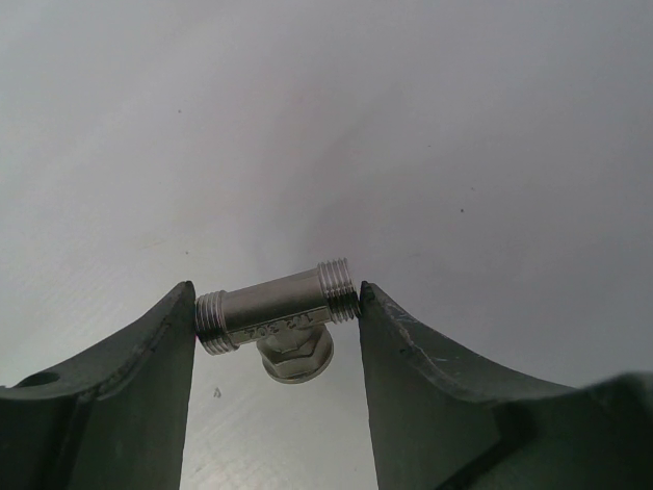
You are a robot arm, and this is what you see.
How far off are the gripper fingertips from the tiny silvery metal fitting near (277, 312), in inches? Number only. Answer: 0.6
